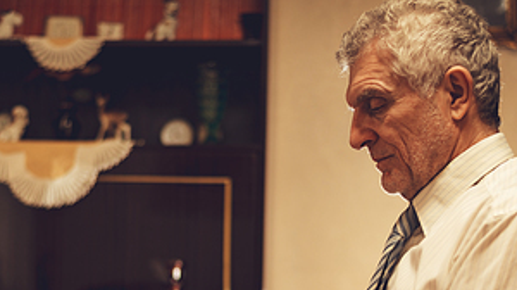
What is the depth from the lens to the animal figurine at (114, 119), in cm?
290.6
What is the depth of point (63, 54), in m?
2.74
